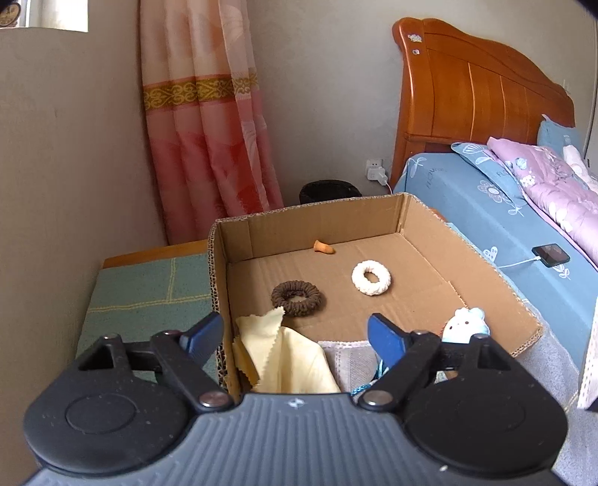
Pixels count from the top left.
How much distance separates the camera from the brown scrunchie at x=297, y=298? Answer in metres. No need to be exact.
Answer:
0.27 metres
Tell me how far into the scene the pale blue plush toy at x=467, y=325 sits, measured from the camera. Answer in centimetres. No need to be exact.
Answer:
19 centimetres
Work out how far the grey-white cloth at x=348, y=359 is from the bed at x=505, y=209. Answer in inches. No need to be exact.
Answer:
33 inches
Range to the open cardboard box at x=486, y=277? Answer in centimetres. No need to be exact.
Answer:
23 centimetres
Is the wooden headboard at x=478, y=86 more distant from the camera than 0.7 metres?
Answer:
Yes
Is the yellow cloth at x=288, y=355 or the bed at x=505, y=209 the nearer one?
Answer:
The yellow cloth
